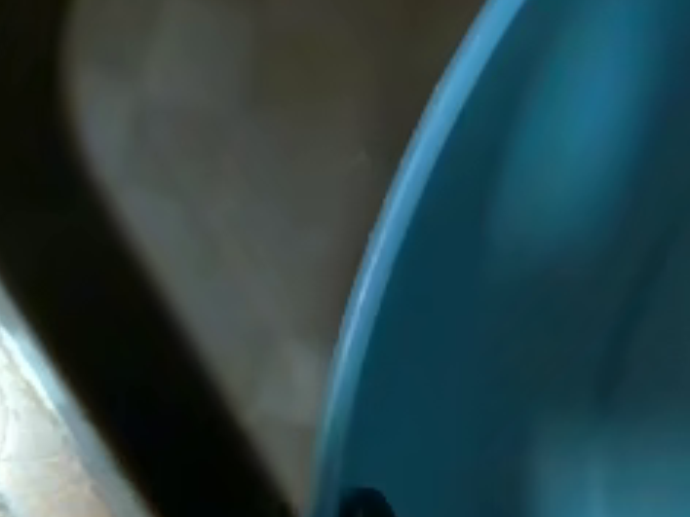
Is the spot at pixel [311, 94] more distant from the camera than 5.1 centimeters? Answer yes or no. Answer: yes
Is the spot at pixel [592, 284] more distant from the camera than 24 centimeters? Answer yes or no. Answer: no
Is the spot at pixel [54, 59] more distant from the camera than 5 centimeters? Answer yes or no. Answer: yes
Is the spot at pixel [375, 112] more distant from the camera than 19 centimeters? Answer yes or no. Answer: no
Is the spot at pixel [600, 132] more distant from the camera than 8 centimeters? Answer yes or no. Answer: yes
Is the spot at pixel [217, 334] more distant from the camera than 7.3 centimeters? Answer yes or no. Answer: yes
